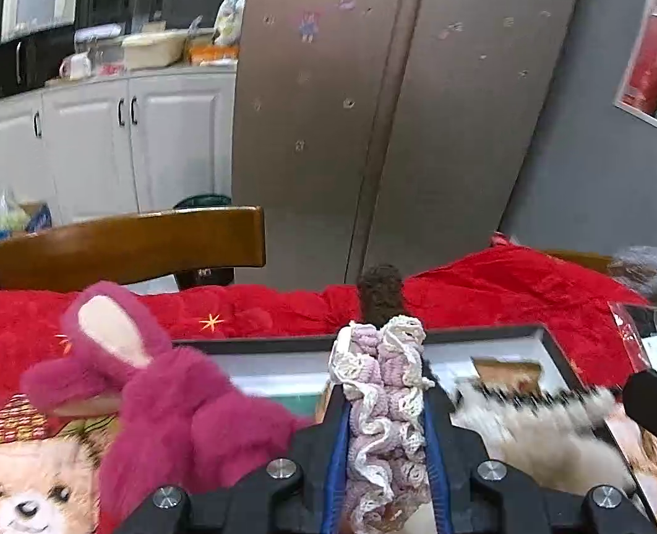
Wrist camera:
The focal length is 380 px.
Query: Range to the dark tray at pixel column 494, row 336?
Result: around 28.5 centimeters
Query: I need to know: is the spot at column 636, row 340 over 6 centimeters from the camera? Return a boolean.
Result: true
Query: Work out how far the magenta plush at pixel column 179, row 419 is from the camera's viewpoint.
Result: around 13.7 centimeters
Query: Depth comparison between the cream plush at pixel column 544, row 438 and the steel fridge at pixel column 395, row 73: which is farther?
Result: the steel fridge
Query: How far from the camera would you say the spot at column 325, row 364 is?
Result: around 26.8 centimeters
